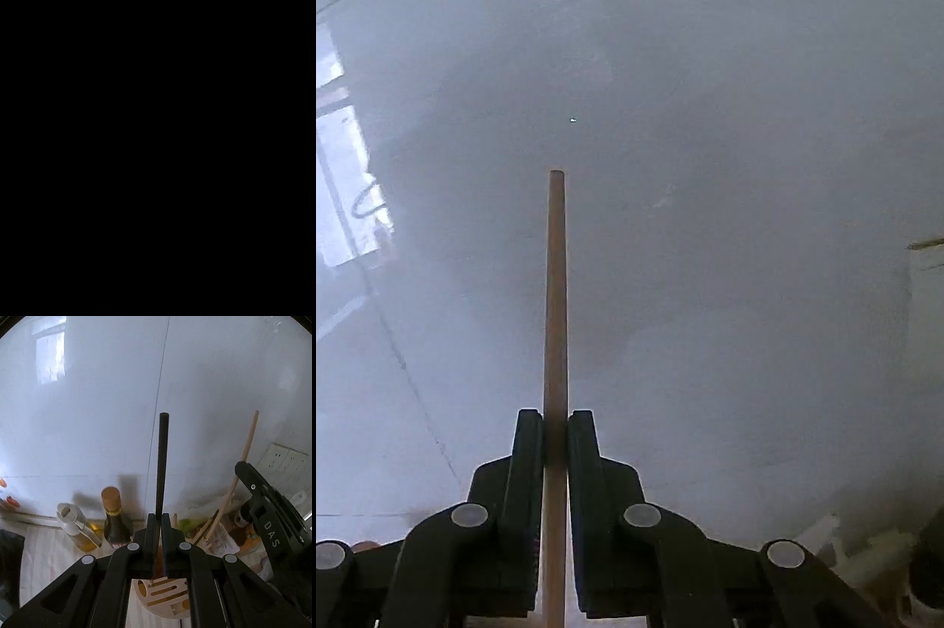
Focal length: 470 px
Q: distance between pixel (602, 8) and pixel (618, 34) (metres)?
0.014 metres
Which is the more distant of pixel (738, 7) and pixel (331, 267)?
pixel (331, 267)
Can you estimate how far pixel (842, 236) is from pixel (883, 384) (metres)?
0.097 metres
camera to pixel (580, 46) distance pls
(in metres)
0.178 metres
